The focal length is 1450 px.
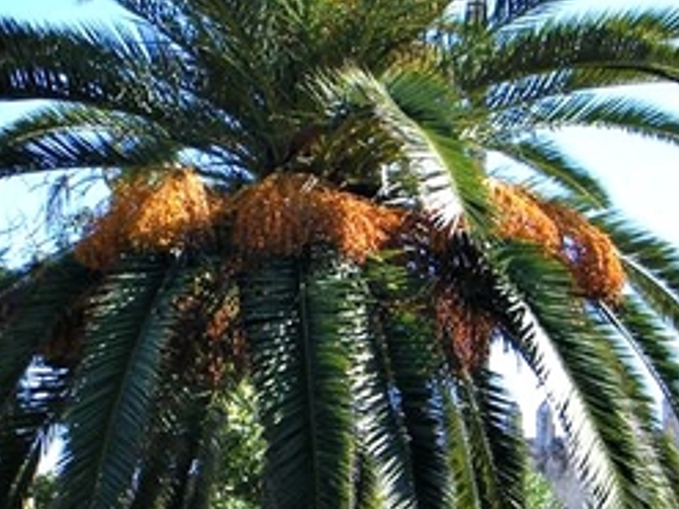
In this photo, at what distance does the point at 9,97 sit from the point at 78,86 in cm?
43

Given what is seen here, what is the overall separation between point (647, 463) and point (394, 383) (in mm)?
1380

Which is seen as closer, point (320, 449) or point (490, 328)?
point (320, 449)

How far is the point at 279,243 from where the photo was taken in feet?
25.2

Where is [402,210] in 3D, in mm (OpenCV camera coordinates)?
(367, -256, 8518)

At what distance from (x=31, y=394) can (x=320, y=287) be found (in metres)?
2.14

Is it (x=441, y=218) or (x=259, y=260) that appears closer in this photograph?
(x=441, y=218)

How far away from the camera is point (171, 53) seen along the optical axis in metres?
8.85

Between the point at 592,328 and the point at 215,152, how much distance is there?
2653 millimetres

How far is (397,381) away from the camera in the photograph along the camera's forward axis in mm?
7848

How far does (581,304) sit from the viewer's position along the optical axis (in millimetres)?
8254

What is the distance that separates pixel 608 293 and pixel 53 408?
334 cm

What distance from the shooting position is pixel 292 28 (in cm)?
846

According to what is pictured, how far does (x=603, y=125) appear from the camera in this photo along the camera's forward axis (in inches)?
372

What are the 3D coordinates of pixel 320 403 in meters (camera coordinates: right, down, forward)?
(-0.09, 0.72, 7.04)

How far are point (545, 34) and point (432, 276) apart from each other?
160 centimetres

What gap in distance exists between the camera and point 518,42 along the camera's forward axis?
28.6ft

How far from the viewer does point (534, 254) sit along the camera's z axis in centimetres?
771

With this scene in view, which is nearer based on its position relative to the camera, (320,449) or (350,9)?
(320,449)

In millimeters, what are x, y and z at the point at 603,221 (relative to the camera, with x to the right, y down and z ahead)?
(1680, -208, 9365)

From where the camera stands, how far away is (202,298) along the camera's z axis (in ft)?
28.2
